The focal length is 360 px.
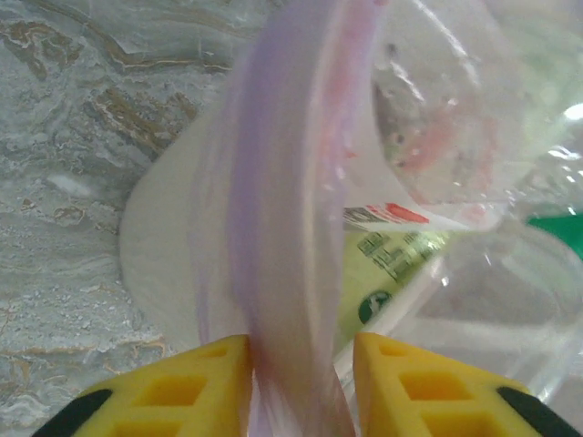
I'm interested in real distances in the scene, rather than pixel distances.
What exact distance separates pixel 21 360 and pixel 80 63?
0.831 ft

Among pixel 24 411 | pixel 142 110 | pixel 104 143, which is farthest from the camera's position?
pixel 142 110

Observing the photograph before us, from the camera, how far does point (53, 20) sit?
0.31 metres

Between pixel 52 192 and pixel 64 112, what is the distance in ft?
0.23

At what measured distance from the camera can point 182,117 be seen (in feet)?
1.21

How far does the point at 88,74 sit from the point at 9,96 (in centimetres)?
6.4

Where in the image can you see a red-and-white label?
(392, 214)

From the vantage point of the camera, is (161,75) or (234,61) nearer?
(161,75)

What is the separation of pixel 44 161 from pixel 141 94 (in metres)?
0.11

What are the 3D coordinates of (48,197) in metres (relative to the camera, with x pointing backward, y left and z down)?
(-0.292, 0.204, -0.018)

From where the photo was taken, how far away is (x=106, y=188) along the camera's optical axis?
1.048ft

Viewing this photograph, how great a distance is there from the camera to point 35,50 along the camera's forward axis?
296 millimetres

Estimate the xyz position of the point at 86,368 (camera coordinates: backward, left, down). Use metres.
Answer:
(-0.297, 0.176, 0.125)

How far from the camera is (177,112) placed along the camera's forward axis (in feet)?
1.20

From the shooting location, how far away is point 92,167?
0.31 m

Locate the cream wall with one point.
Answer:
(168, 247)

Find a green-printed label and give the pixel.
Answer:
[392, 259]

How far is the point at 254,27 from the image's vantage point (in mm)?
437

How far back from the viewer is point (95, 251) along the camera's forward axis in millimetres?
309

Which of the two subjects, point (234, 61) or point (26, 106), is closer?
point (26, 106)

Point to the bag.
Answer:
(283, 182)
